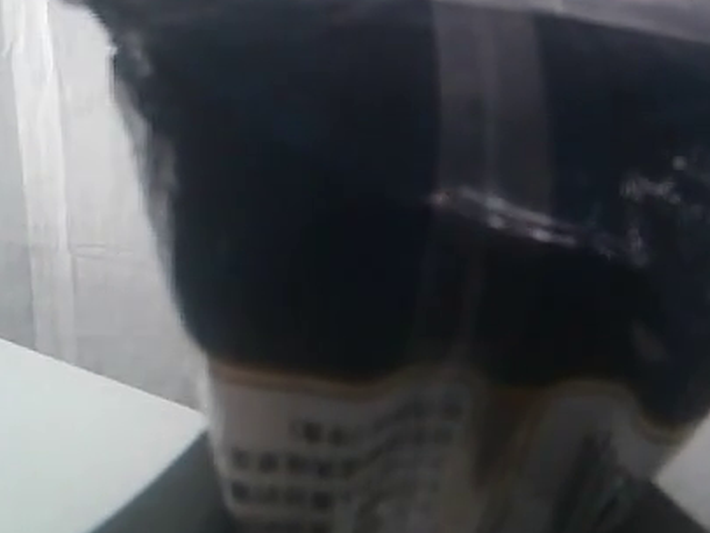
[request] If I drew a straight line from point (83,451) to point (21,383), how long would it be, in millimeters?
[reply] Roughly 151 mm.
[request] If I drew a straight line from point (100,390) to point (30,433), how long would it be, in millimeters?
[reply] Roughly 89 mm.
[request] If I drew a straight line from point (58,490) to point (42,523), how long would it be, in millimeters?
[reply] Roughly 44 mm.
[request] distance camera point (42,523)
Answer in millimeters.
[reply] Somewhere near 793 mm.
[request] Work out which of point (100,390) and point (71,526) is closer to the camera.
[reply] Point (71,526) is closer.
